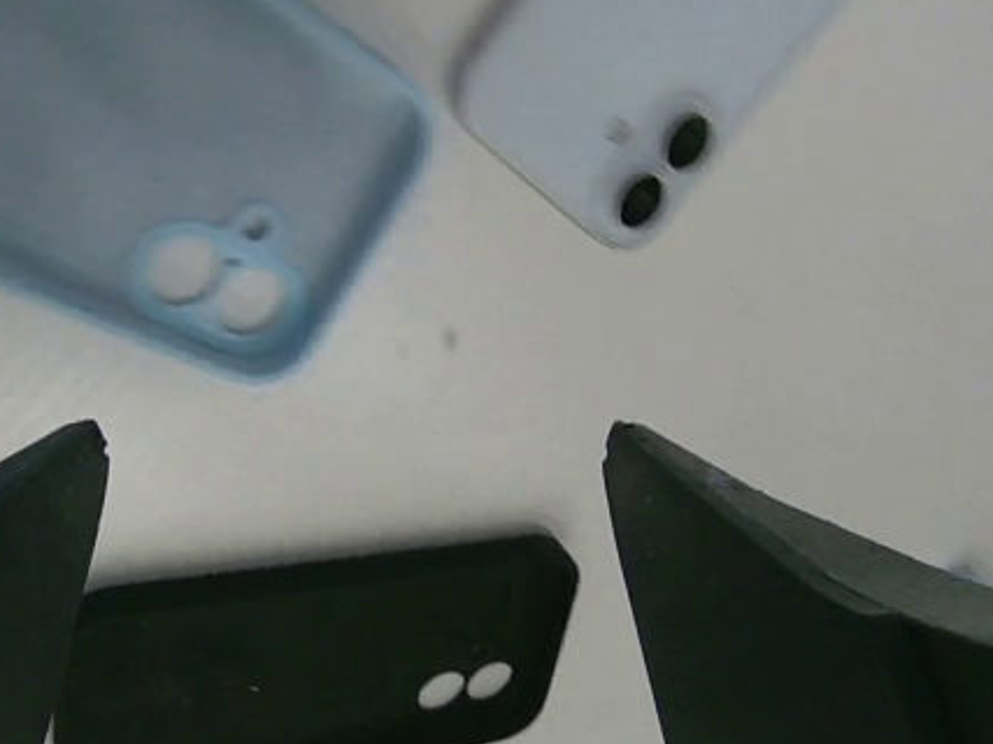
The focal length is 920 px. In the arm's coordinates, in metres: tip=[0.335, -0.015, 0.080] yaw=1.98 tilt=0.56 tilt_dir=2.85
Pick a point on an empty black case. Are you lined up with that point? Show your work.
Empty black case: pixel (312, 684)
Where the gripper would land: (248, 294)
Error right in the image ~ 0.011 m
Error up in the image ~ -0.125 m
Image right, in the arm's axes = (cos(yaw), sin(yaw)) = (cos(1.98), sin(1.98)) = (-0.398, 0.917)
Image up, in the arm's axes = (-sin(yaw), cos(yaw)) = (-0.917, -0.398)
Move = error right * image right + error up * image up = 0.011 * (-0.398, 0.917) + (-0.125) * (-0.917, -0.398) = (0.110, 0.060) m
New position = tip + move = (0.335, -0.015) + (0.110, 0.060) = (0.445, 0.045) m
Distance to move = sqrt(0.110**2 + 0.060**2) = 0.125 m
Lined up (within 0.02 m)? 0.125 >= 0.02, so no
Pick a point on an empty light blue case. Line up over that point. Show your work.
Empty light blue case: pixel (10, 45)
Where the gripper would land: (248, 294)
Error right in the image ~ -0.041 m
Error up in the image ~ 0.056 m
Image right, in the arm's axes = (cos(yaw), sin(yaw)) = (cos(1.98), sin(1.98)) = (-0.398, 0.917)
Image up, in the arm's axes = (-sin(yaw), cos(yaw)) = (-0.917, -0.398)
Move = error right * image right + error up * image up = -0.041 * (-0.398, 0.917) + 0.056 * (-0.917, -0.398) = (-0.035, -0.060) m
New position = tip + move = (0.335, -0.015) + (-0.035, -0.060) = (0.300, -0.075) m
Distance to move = sqrt((-0.035)**2 + (-0.060)**2) = 0.069 m
Lined up before the move (within 0.02 m)? 0.069 >= 0.02, so no
